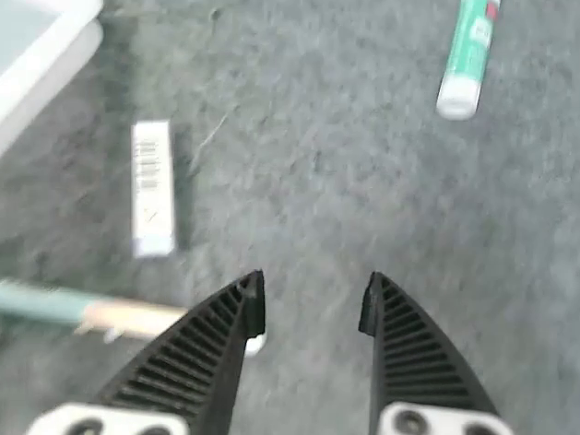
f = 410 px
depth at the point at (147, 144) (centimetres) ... 20.9
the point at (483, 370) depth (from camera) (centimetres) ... 20.7
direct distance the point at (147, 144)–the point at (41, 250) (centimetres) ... 7.0
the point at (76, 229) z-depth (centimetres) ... 20.2
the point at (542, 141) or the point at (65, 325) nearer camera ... point at (65, 325)
